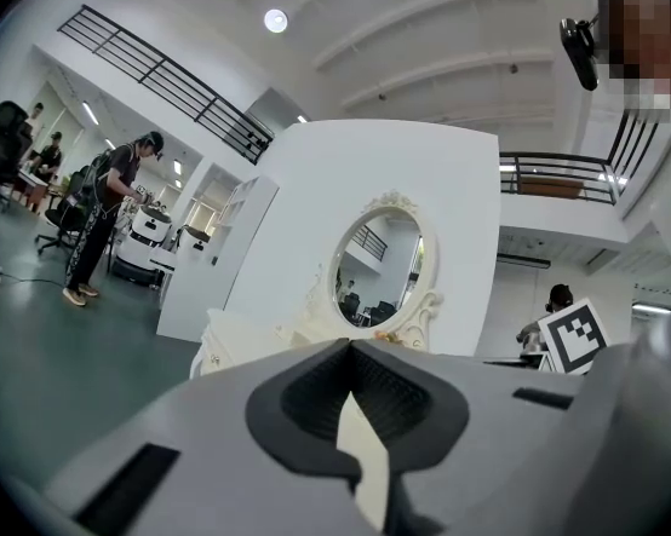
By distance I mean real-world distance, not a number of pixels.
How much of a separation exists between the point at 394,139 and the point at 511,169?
244.3 cm

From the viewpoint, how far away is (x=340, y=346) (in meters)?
0.102

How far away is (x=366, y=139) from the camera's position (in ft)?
4.153

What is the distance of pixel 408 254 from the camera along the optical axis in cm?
74.2

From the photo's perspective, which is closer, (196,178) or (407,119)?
(196,178)

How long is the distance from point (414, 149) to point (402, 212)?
1.662 feet

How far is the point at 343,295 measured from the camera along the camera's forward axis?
90.4cm

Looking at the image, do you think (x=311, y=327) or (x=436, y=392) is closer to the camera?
(x=436, y=392)

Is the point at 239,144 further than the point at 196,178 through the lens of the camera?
Yes

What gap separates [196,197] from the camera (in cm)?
322.4

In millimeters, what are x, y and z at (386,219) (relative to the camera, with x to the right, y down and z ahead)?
(261, -246, 880)

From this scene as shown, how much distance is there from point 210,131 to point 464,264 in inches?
177.63

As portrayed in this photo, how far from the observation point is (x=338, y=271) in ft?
3.185

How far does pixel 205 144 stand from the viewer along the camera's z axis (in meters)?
2.686

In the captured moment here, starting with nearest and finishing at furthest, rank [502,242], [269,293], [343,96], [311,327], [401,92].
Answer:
[311,327], [269,293], [502,242], [401,92], [343,96]

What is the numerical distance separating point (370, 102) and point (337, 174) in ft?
15.916

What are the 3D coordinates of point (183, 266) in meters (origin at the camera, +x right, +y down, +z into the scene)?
(-1.463, 0.015, 1.499)

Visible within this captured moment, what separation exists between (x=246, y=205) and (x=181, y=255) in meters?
1.583

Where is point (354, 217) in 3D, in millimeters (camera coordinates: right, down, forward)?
(100, -276, 957)

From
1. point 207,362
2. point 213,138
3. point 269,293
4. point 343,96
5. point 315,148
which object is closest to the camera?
point 207,362

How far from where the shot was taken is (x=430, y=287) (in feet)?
2.006

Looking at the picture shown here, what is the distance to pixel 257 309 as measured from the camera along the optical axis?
4.478 ft

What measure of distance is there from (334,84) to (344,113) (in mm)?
994
